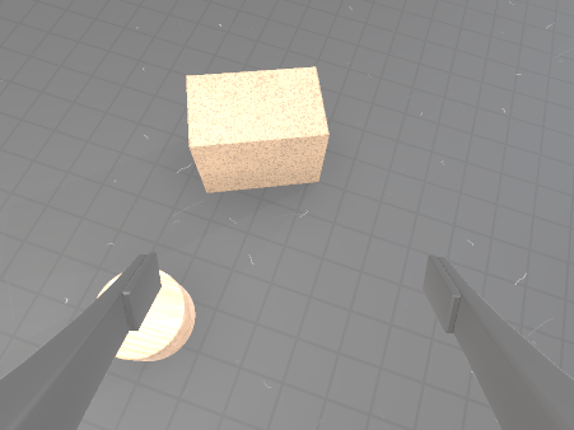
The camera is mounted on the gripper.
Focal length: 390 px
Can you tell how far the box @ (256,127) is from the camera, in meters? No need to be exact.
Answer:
~0.21m.
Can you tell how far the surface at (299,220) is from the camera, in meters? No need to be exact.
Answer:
~0.26m.
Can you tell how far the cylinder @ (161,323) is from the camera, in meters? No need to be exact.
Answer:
~0.20m.
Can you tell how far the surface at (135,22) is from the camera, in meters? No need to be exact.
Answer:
~0.31m.
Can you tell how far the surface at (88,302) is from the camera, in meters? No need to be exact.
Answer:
~0.23m.
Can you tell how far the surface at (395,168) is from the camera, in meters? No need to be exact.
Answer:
~0.27m.
